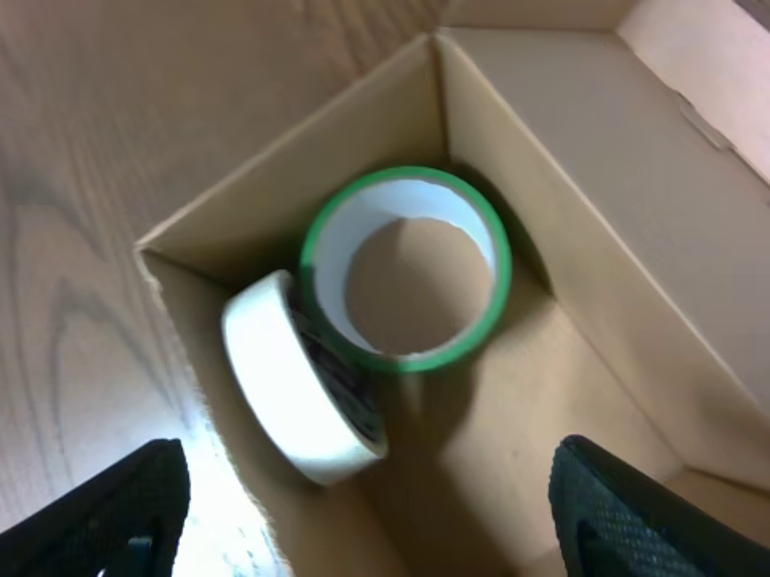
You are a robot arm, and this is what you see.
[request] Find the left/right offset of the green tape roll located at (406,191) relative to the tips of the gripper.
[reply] Right: 0.7 inches.
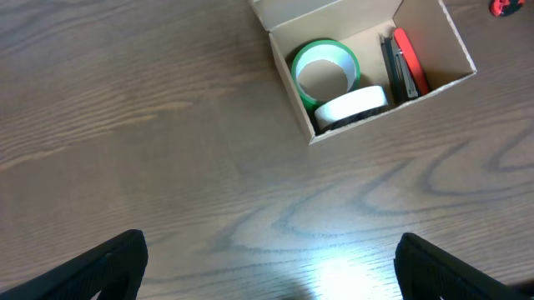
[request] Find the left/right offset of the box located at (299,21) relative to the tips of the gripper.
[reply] Right: 1.4 inches.
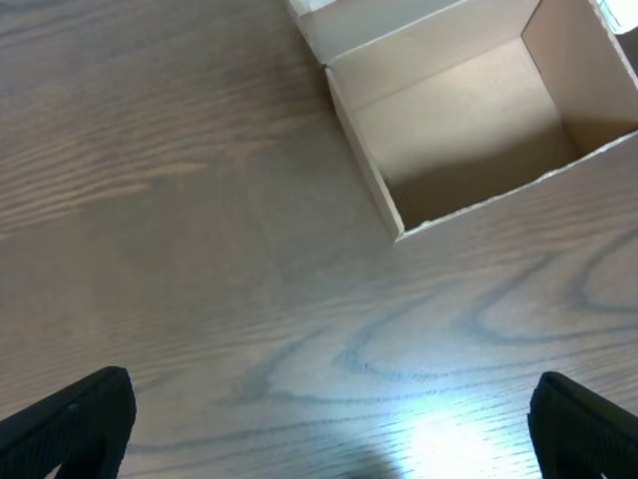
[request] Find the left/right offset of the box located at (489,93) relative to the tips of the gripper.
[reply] Right: 5.9 inches.
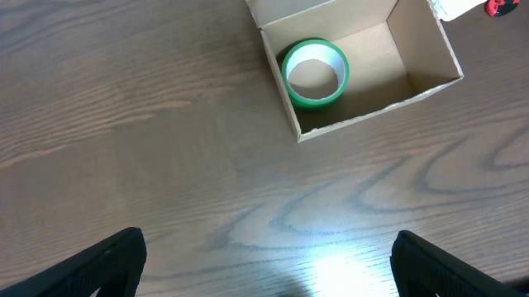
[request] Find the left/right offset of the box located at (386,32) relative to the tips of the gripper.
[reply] Right: 7.1 inches.
